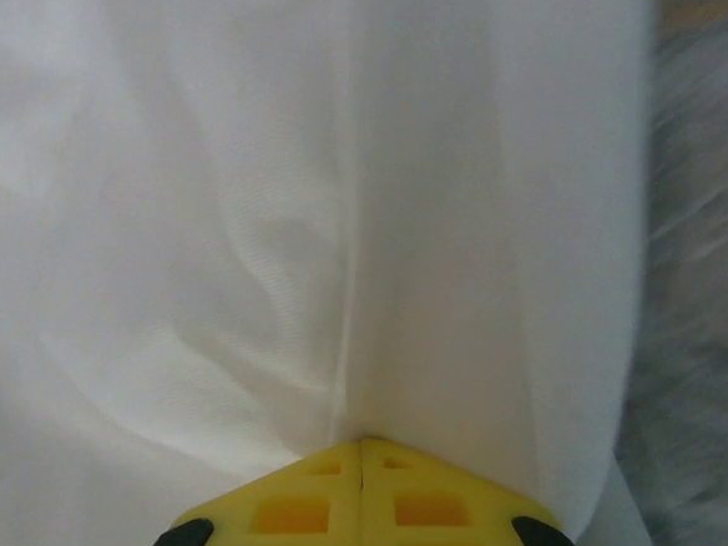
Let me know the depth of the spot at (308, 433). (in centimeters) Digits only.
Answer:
8.9
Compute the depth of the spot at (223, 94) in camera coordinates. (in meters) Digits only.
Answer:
0.092
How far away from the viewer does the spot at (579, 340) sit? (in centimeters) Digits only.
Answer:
7.5
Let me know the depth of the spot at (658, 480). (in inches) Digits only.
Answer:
3.0
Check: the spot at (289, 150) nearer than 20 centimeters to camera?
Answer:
yep
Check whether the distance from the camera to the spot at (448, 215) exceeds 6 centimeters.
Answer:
yep
